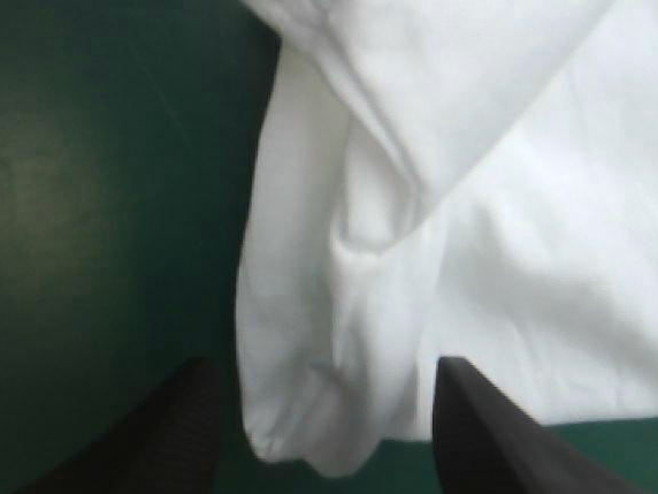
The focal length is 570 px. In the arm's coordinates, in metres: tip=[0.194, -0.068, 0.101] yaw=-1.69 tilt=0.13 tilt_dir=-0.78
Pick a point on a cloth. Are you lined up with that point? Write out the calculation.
Cloth: pixel (476, 189)
Going straight down, the gripper lands at: (326, 363)
Gap right in the picture: about 0.035 m
Gap up in the picture: about 0.041 m
Picture right, in the arm's axes = (cos(yaw), sin(yaw)) = (cos(-1.69), sin(-1.69)) = (-0.119, -0.993)
Picture up, in the arm's axes = (-sin(yaw), cos(yaw)) = (0.993, -0.119)
Move = gap right * picture right + gap up * picture up = 0.035 * (-0.119, -0.993) + 0.041 * (0.993, -0.119) = (0.037, -0.040) m
Target = tip + move = (0.194, -0.068) + (0.037, -0.040) = (0.231, -0.108) m
Distance to move = sqrt(0.037^2 + (-0.040)^2) = 0.054 m
Lined up (within 0.02 m)? 0.054 >= 0.02, so no
